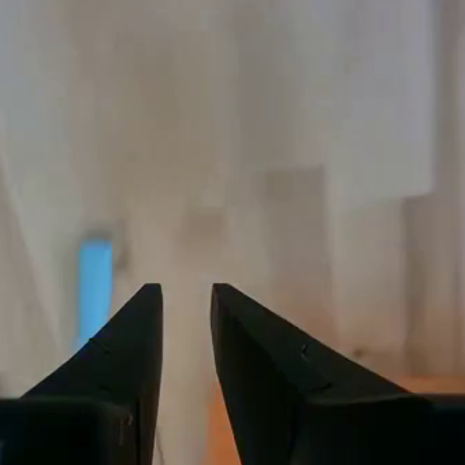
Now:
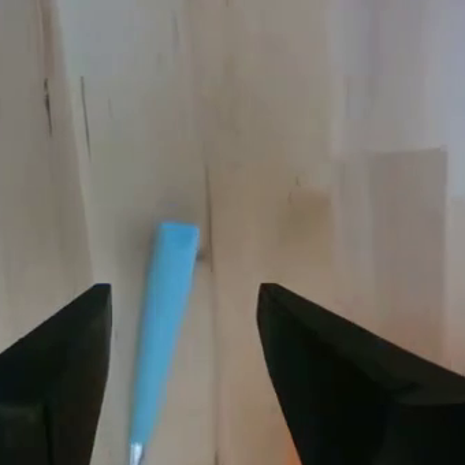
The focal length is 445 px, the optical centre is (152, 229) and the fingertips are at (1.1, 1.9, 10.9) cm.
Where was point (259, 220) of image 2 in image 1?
[166, 233]
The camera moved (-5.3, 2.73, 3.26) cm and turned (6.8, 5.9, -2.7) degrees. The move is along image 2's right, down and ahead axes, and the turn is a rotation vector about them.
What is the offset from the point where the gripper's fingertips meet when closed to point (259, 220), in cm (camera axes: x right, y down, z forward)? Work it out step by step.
Match in image 1: (166, 233)
Lens distortion: small
With the camera's turn undone = (166, 233) rotated by (-6.8, -5.9, 2.7) degrees = (119, 286)
Disparity in x = 119 - 259 = -140 px
Pixels from centre = 119 - 152 = -33 px
Depth = (focal length * move right - pixels from centre * move ahead) / disparity = (445 * (-5.3) - (-33) * 3.26) / (-140) = (-2358.5 - (-107.58)) / (-140) = -2250.92 / (-140) = 16.1 cm
Right of the camera = (x - centre x) * depth / focal length = (259 - 152) * 16.1 / 445 = 3.9 cm
Down from the camera = (y - centre y) * depth / focal length = (220 - 229) * 16.1 / 445 = -0.3 cm
Offset = (right, down, depth) - fingertips = (3.9, -0.3, 16.1) - (1.1, 1.9, 10.9) = (2.8, -2.2, 5.2) cm
Between the fingers? no
